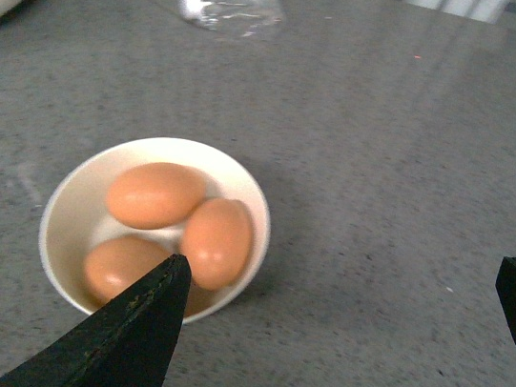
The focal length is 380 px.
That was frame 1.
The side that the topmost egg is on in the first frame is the left.
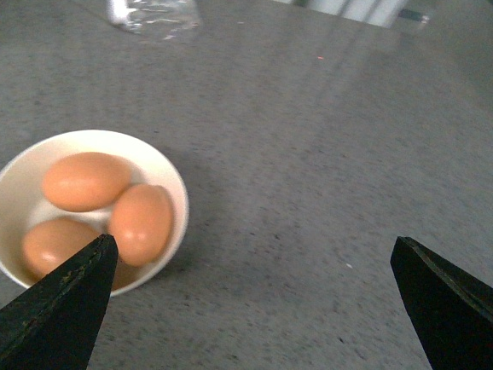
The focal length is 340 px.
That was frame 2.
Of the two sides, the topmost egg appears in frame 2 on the left.
